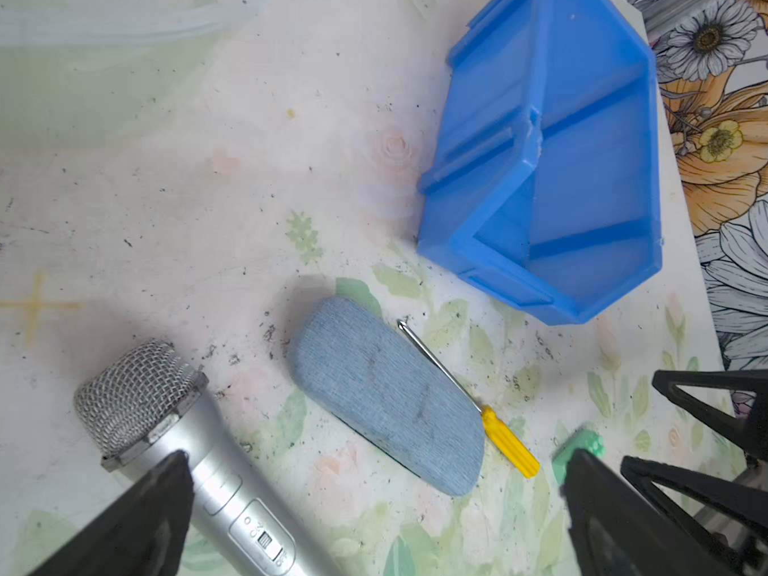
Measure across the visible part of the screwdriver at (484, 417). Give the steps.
Real size ~ 16.5 cm
Edge pixels: (399, 319), (535, 475)
Size in the image = sqrt((535 - 399)**2 + (475 - 319)**2) = 207 px
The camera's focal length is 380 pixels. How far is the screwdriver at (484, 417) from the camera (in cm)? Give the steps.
Depth = focal length * real size / size in the image = 380 * 16.5 / 207 = 30.3 cm
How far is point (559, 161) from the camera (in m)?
0.390
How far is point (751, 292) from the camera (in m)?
0.603
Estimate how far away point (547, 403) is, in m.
0.354
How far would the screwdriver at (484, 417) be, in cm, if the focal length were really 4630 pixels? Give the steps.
Depth = focal length * real size / size in the image = 4630 * 16.5 / 207 = 369.1 cm
